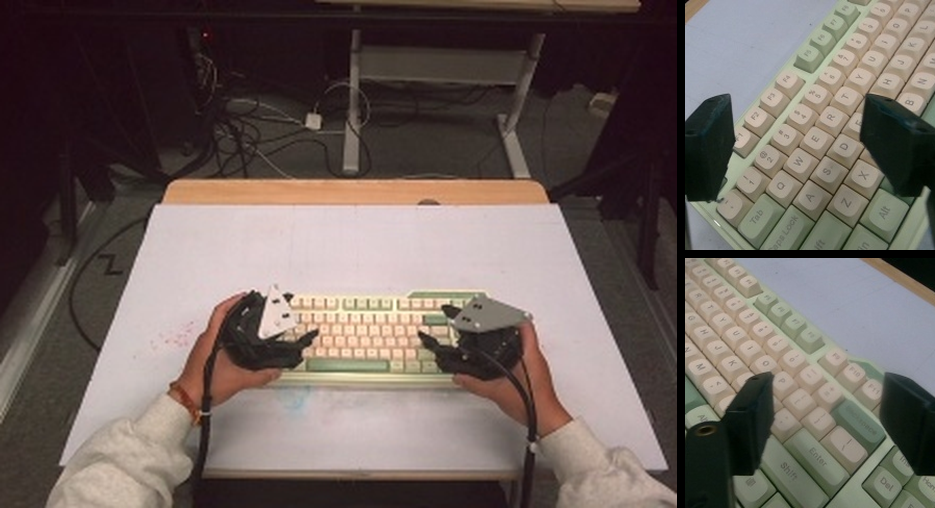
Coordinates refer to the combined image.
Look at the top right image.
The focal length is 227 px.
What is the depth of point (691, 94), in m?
0.259
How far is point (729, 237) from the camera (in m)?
0.140
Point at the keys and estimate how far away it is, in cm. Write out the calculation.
Position in the image: (810, 151)
Endpoints: (806, 135), (827, 148)
Apparent size = sqrt((827 - 806)**2 + (148 - 135)**2) = 25 px
Real size ~ 1.6 cm
Depth = focal length * real size / apparent size = 227 * 1.6 / 25 = 14.5 cm
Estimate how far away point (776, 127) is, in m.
0.165
